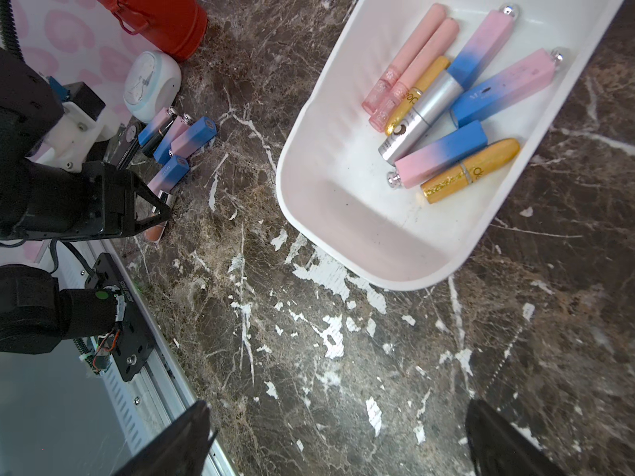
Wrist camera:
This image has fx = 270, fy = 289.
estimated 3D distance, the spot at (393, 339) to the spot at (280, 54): 34.3 cm
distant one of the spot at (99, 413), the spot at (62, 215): The spot at (99, 413)
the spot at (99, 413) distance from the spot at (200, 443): 46.8 cm
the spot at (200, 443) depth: 8.7 cm
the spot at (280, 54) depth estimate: 34.7 cm
